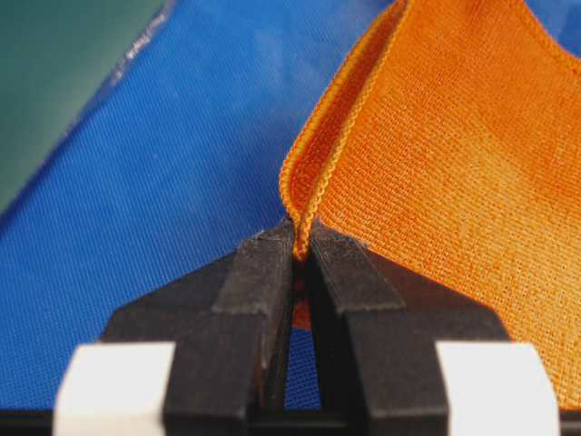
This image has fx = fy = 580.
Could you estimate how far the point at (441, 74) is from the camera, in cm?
about 20 centimetres

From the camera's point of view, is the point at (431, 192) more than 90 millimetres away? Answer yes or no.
yes

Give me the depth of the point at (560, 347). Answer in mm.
about 178 millimetres

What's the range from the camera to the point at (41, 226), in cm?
about 21 centimetres

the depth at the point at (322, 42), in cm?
about 24 centimetres

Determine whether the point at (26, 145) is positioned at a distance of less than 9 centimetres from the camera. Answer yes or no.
no

